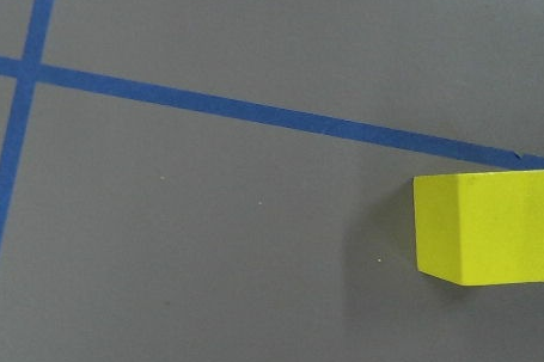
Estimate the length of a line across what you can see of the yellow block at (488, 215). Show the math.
Real span: about 5.0 cm
Edge pixels: (486, 173), (492, 283)
Span in pixels = sqrt((492 - 486)^2 + (283 - 173)^2) = 110 px
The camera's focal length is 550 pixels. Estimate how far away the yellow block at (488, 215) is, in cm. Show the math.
Depth = focal length * real span / span in pixels = 550 * 5.0 / 110 = 25.0 cm
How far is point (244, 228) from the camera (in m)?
0.296
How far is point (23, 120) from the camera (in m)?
0.293
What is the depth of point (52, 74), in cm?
29.4
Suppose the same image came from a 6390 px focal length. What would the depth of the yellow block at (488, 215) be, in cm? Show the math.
Depth = focal length * real span / span in pixels = 6390 * 5.0 / 110 = 290.5 cm
